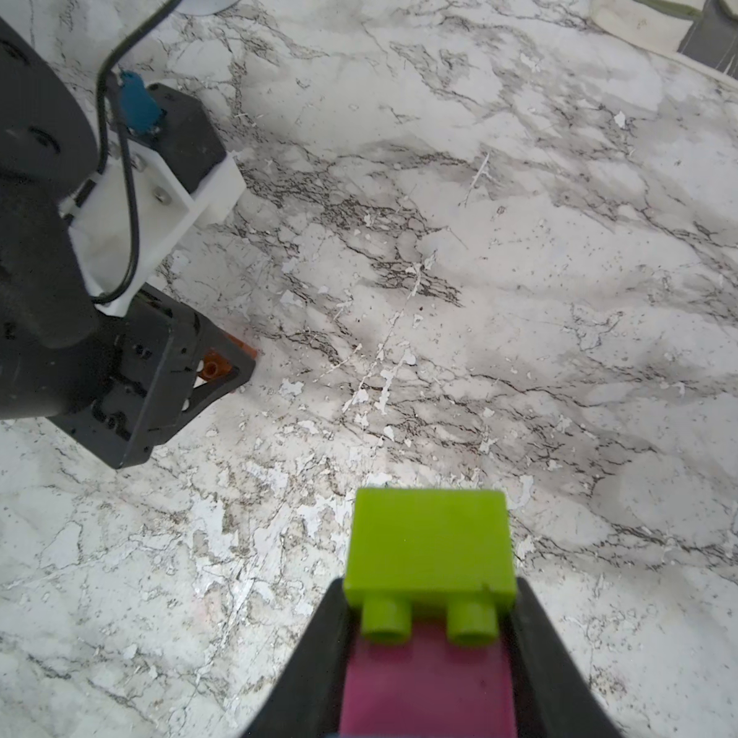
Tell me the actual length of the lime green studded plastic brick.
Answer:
~31 millimeters
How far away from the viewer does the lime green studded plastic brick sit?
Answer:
~80 millimeters
